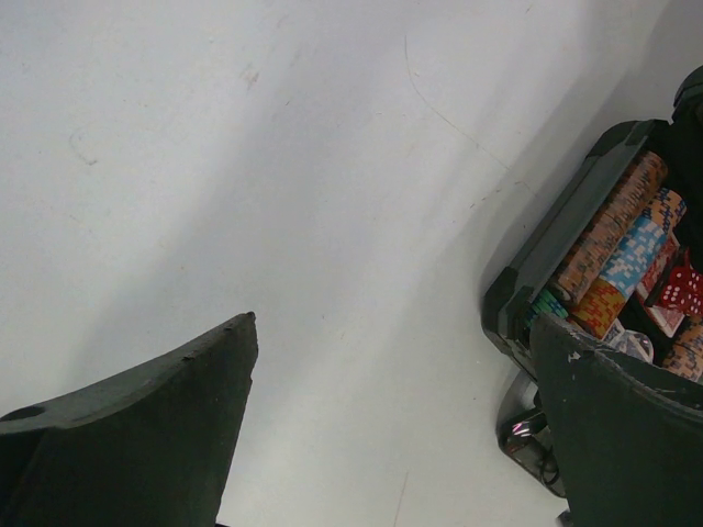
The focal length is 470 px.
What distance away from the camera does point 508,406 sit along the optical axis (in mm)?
386

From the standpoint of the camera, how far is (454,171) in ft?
1.084

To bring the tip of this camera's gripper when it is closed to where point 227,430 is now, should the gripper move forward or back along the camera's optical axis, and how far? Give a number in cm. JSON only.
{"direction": "back", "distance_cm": 2.2}

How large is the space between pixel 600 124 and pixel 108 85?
0.359 metres

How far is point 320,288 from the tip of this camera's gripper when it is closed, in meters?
0.159

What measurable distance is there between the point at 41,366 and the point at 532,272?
0.974 ft

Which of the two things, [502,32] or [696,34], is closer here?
[502,32]

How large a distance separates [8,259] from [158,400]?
198 mm

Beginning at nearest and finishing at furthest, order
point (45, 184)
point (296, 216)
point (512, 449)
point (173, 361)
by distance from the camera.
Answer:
point (173, 361)
point (45, 184)
point (296, 216)
point (512, 449)

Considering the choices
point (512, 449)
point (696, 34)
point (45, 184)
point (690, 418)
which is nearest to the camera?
point (690, 418)

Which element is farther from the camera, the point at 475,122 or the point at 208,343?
the point at 475,122

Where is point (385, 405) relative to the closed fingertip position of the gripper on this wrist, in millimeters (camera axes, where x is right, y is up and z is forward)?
(12, -82, 188)

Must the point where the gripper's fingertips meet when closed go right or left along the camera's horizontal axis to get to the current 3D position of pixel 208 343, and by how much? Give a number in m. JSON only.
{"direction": "left", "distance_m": 0.047}

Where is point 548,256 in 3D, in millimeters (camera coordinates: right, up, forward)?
(141, 5, 327)

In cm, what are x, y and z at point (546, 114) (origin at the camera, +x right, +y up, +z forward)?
(15.3, 11.7, 35.6)

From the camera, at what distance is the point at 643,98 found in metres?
0.397

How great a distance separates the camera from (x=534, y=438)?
374 mm

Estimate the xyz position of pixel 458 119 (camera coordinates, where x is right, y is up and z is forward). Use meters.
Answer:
(0.075, 0.101, 0.326)

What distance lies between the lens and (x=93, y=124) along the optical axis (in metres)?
0.245

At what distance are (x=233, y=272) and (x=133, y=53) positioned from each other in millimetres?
123

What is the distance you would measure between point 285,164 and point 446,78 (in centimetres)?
12.8

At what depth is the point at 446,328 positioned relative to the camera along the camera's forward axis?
13.73 inches

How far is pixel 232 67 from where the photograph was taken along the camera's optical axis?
264 millimetres

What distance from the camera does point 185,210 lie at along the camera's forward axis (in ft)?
0.876

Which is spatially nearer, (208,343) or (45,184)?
(208,343)

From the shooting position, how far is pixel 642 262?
0.362 m

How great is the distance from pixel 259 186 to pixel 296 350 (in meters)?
0.105
